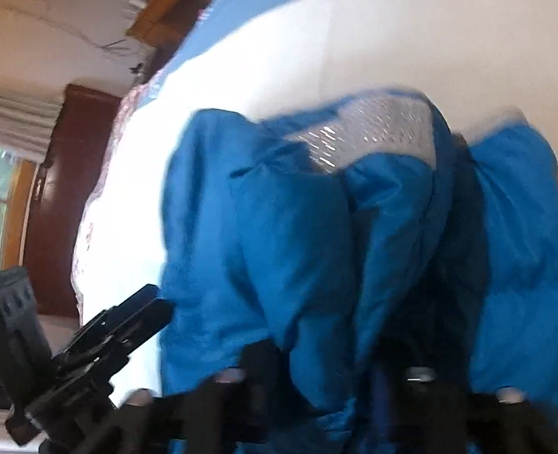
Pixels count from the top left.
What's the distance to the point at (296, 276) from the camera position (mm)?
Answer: Roughly 86 millimeters from the viewpoint.
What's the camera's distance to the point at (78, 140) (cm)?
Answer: Estimated at 198.8 centimeters.
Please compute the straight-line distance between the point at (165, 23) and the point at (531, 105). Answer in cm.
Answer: Looks like 302.0 centimeters.
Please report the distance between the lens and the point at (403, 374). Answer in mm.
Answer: The depth is 72 millimeters.
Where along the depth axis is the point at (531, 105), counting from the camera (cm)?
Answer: It's about 13.5 centimeters away.
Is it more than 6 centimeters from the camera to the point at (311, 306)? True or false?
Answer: True
